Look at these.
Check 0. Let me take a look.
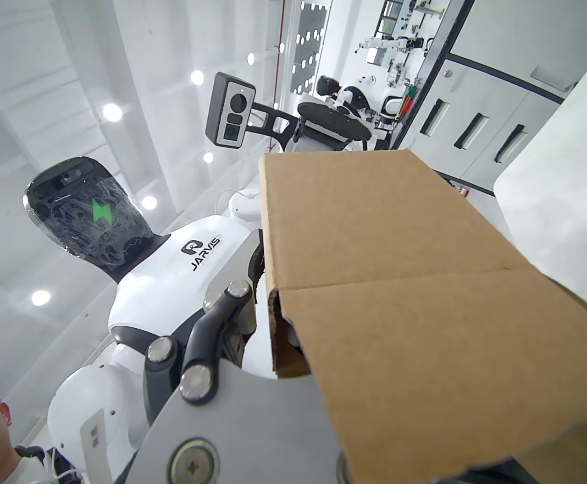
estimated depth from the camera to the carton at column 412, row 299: 6 cm
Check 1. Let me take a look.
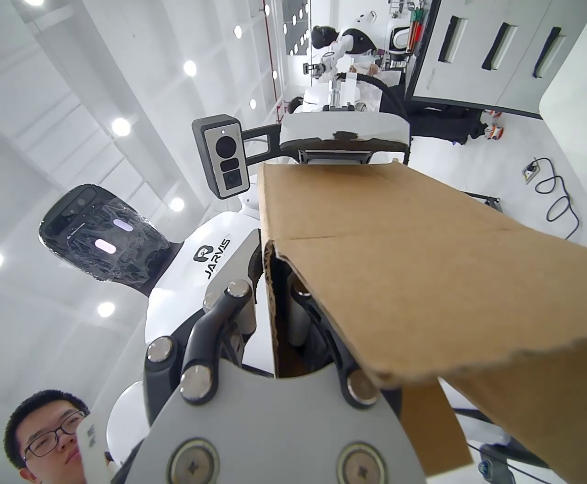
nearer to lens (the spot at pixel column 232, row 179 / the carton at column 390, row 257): the carton at column 390, row 257
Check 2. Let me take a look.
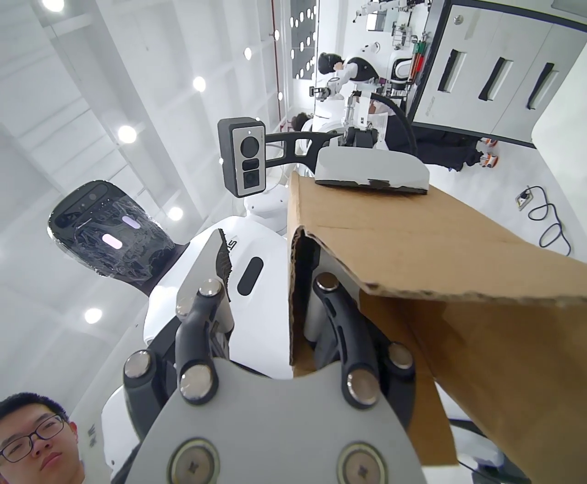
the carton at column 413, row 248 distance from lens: 6 cm
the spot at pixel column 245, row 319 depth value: 33 cm
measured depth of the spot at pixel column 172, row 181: 426 cm
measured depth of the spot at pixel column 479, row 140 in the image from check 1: 198 cm
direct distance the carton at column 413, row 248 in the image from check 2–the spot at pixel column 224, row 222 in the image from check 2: 41 cm
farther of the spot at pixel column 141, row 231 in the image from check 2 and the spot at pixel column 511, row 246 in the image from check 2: the spot at pixel column 141, row 231 in the image from check 2
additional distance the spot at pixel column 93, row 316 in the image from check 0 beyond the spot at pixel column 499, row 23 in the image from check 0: 314 cm
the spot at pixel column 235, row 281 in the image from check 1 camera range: 9 cm
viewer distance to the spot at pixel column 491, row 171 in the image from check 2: 182 cm
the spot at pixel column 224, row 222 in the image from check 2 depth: 44 cm
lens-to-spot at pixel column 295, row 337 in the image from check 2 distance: 12 cm
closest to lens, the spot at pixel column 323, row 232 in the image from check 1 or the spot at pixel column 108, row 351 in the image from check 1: the spot at pixel column 323, row 232 in the image from check 1
